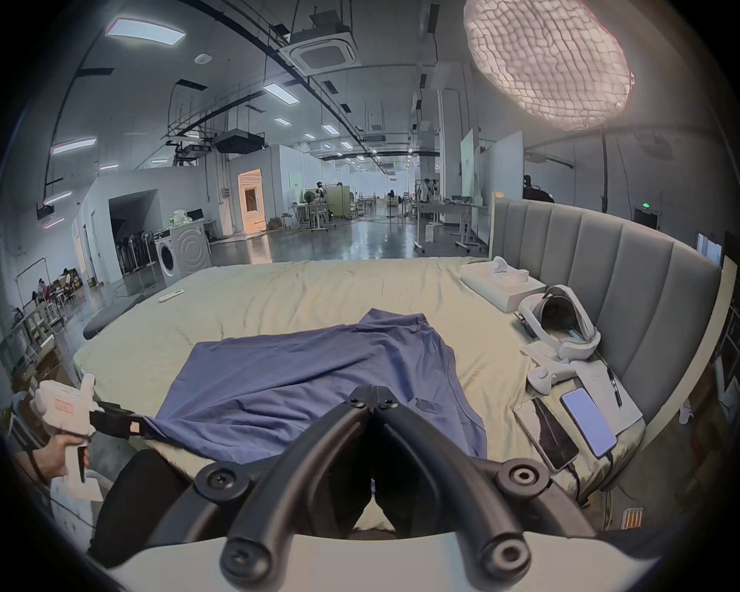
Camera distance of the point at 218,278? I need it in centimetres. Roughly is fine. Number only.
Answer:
107
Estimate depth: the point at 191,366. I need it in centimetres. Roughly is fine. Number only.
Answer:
41
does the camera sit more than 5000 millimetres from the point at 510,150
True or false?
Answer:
False.
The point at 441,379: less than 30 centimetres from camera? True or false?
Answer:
False.
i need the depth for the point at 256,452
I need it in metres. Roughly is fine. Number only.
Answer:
0.24
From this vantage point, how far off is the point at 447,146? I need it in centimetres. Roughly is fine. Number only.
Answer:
460
